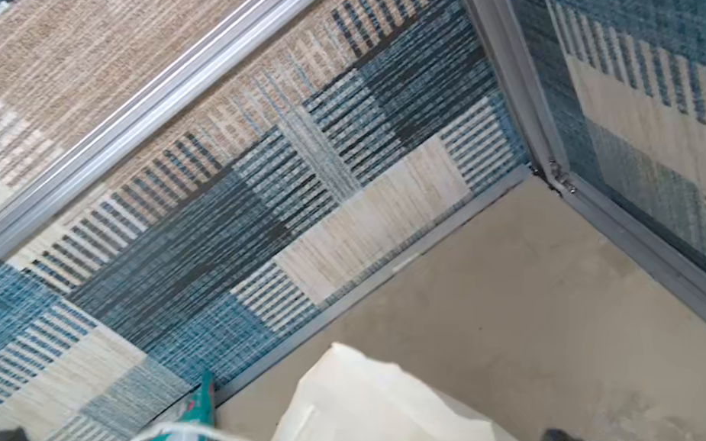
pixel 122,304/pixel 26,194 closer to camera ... pixel 26,194
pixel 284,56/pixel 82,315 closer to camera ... pixel 284,56
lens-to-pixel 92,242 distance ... 554 mm
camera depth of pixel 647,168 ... 534 mm
